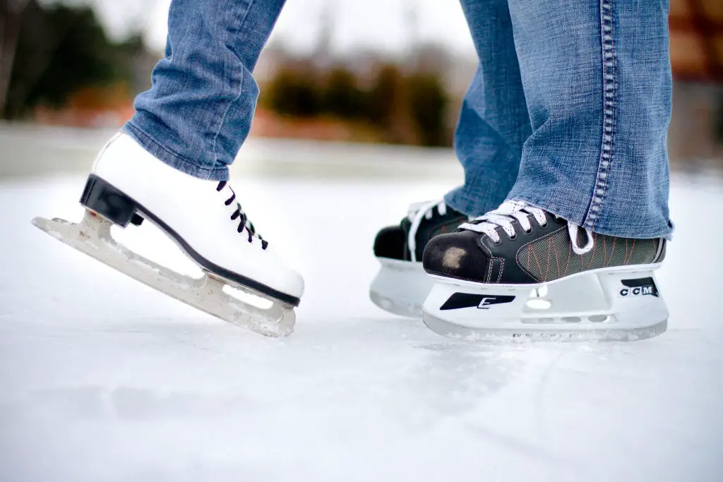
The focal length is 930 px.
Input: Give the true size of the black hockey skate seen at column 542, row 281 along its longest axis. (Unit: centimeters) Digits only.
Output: 27.7
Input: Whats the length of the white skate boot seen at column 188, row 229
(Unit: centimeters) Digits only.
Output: 28.4
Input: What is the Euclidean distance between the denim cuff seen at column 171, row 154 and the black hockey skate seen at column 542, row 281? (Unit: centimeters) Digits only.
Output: 46.3
